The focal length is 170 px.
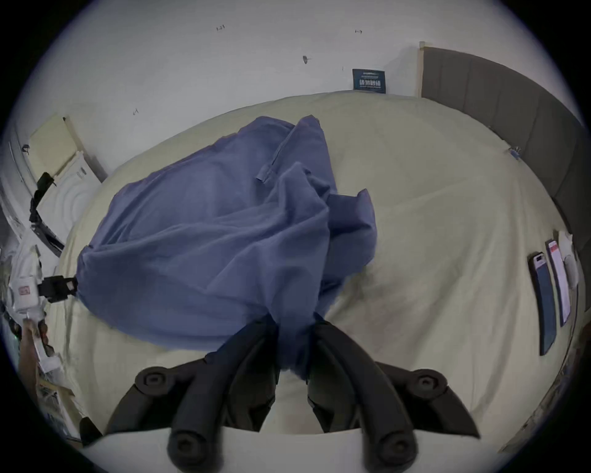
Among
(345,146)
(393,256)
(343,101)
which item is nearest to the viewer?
(393,256)

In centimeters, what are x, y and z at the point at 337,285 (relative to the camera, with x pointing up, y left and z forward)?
(-3.8, -3.3, 13.3)

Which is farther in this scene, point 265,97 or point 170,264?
point 265,97

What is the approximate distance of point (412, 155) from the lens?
8.35 inches

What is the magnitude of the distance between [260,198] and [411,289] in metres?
0.18

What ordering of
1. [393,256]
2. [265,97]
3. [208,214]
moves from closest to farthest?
[393,256], [208,214], [265,97]

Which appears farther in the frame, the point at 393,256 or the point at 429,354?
the point at 393,256

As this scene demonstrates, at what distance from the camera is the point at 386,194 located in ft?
0.57

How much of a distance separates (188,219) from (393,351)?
0.839 feet

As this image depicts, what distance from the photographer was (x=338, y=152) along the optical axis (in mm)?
236

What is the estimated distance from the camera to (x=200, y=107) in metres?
0.64

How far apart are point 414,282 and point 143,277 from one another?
299 mm

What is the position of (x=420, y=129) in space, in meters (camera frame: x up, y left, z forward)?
(0.230, -0.267, 0.266)

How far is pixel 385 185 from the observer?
18.3 centimetres

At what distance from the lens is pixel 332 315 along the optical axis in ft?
0.39

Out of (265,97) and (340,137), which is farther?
(265,97)

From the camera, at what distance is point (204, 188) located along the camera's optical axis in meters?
0.23

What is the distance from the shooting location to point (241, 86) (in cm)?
60.2

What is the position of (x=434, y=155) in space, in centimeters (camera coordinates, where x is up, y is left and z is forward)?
(13.4, -22.7, 20.7)

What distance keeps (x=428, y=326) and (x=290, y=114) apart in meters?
0.51

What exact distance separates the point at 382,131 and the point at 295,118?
0.21m

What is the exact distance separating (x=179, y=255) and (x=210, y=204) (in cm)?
7.6

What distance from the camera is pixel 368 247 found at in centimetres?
14.4
